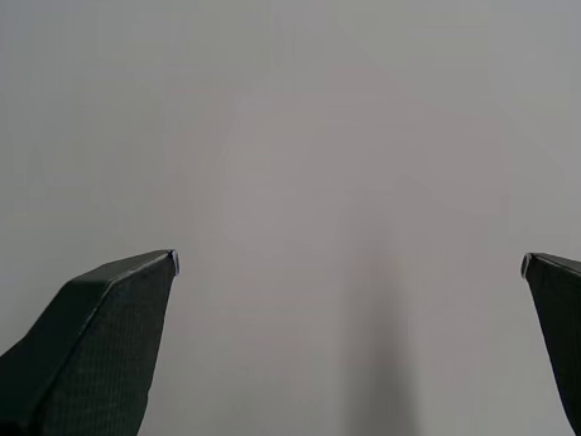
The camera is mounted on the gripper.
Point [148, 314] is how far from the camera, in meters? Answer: 0.087 metres
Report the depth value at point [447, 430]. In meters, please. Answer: 0.125 metres
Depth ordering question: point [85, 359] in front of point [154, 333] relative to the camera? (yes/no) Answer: yes
